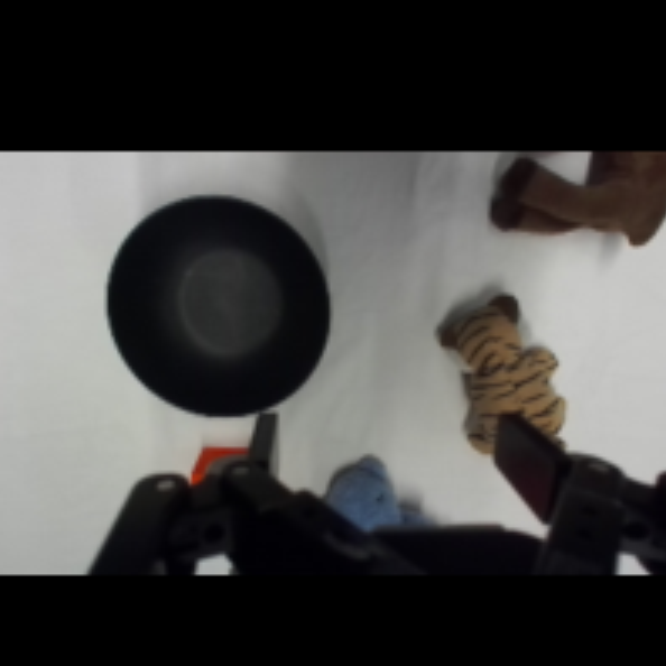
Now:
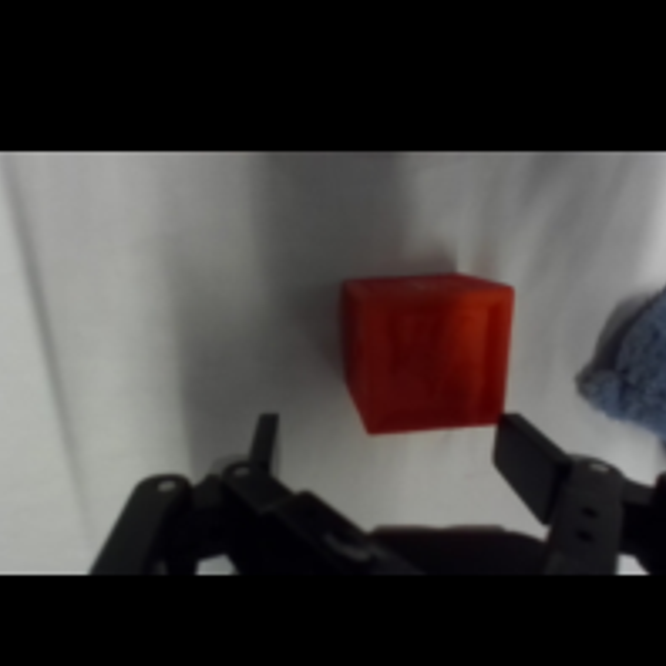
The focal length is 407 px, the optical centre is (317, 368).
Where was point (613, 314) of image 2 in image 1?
[335, 472]
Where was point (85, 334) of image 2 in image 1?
[89, 459]
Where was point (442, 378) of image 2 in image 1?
hidden
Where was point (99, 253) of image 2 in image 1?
[98, 427]
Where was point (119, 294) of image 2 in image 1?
[105, 444]
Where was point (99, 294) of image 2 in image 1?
[96, 443]
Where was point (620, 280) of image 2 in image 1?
[336, 458]
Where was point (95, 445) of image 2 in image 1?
[88, 506]
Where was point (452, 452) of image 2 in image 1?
hidden
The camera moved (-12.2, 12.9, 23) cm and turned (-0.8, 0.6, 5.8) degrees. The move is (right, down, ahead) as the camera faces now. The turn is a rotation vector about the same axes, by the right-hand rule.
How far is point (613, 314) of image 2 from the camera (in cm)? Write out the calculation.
Same point in image 1: (335, 472)
Lens distortion: small
Corrected for the turn = (335, 472) rotated by (0.8, -0.6, -5.8) degrees = (341, 464)
Disparity in x = 341 - 613 = -272 px
Pixels from centre = 341 - 317 = 24 px
Depth = (focal length × move right - pixels from centre × move ahead) / disparity = (407 × (-12.2) - 24 × 23) / (-272) = (-4965.4 - 552) / (-272) = -5517.4 / (-272) = 20.3 cm
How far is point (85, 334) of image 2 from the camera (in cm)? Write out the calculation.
Same point in image 1: (89, 459)
Lens distortion: small
Corrected for the turn = (89, 459) rotated by (0.8, -0.6, -5.8) degrees = (94, 476)
Disparity in y = 476 - 334 = 142 px
Pixels from centre = 476 - 368 = 108 px
Depth = (focal length × move down - pixels from centre × move ahead) / disparity = (407 × 12.9 - 108 × 23) / 142 = (5250.3 - 2484) / 142 = 2766.3 / 142 = 19.5 cm
